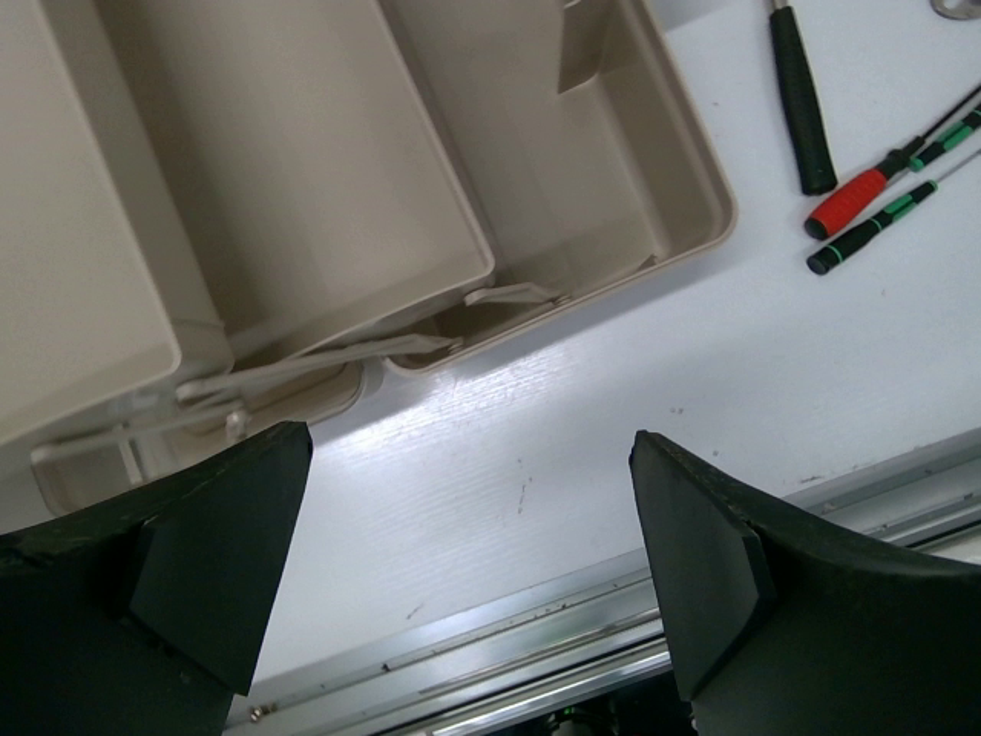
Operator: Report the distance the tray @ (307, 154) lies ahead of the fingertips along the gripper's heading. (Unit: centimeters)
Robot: 21.0
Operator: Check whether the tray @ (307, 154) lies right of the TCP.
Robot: nope
